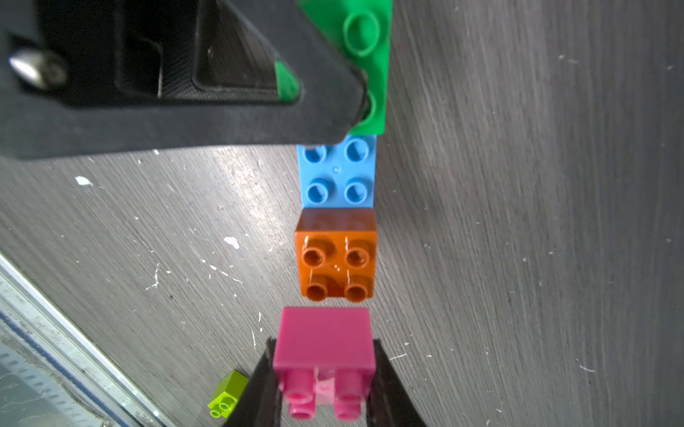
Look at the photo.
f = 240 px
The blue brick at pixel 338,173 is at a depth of 0.090 m.
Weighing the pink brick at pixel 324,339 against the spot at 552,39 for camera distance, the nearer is the pink brick at pixel 324,339.
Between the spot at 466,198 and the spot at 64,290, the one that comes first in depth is the spot at 466,198.
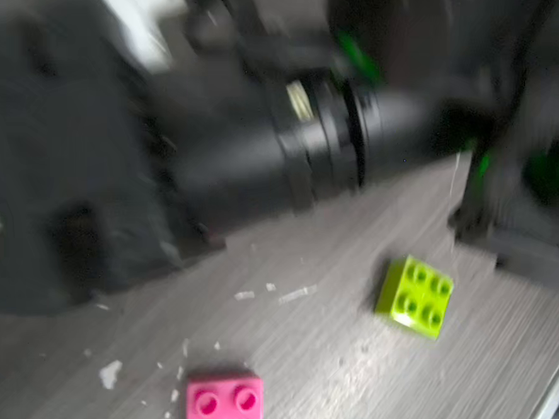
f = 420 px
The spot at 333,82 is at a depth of 0.127 m.
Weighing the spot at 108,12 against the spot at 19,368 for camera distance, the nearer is the spot at 108,12.
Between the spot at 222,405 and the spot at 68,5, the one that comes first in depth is the spot at 68,5.
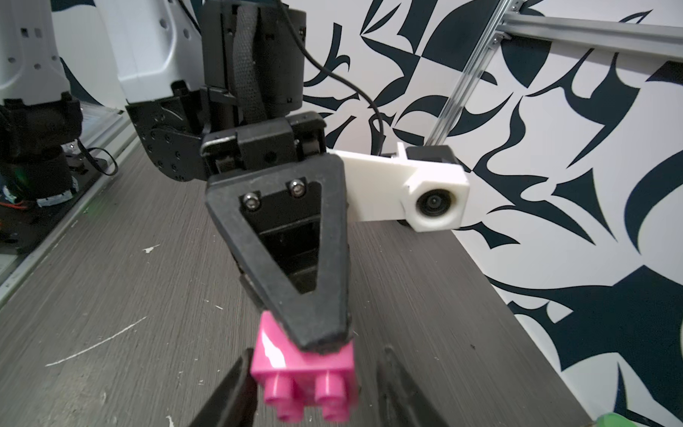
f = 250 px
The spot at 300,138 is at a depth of 0.128 m.
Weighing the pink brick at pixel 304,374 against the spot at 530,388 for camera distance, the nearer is the pink brick at pixel 304,374.
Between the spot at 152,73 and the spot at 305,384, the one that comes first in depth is the spot at 305,384.
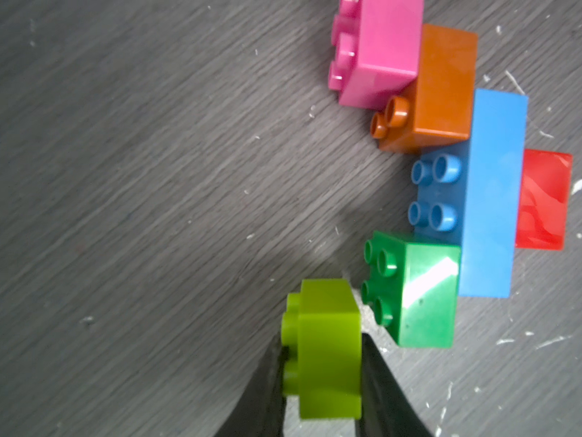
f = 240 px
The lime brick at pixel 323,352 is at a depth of 0.075 m.
